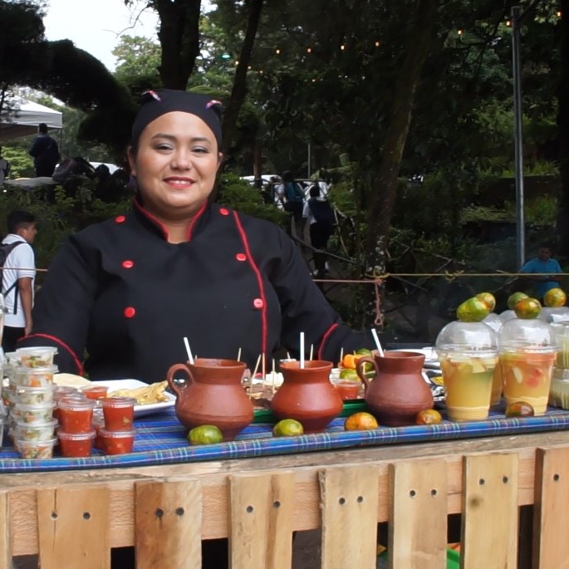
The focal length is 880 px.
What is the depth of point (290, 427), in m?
1.903
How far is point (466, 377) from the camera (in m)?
2.053
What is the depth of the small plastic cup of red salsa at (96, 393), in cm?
207.1
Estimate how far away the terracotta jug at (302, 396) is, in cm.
196.4
